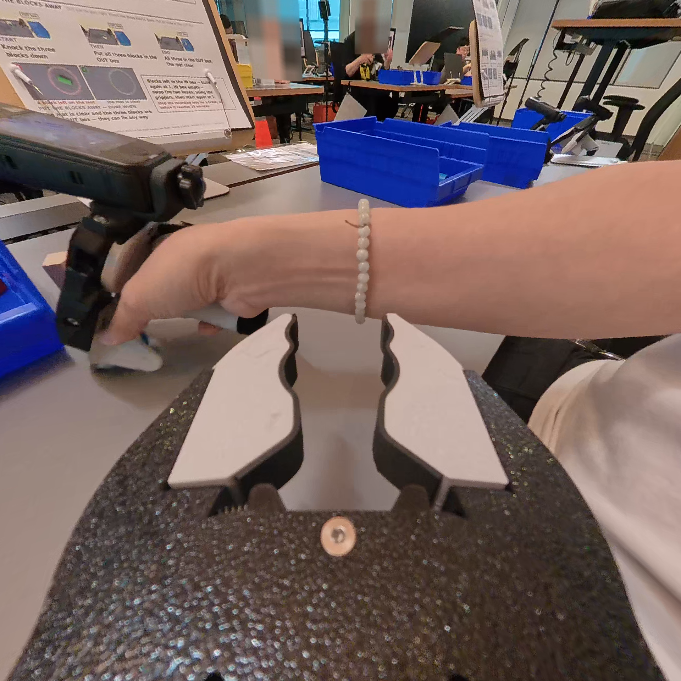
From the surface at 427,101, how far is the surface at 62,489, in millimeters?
4122 mm
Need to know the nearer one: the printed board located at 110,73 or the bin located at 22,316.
the bin
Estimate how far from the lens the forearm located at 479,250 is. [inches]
6.1 in
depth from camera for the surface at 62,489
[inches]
6.9 in
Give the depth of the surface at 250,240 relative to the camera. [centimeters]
16.5 cm
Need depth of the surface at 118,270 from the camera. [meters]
0.168 m
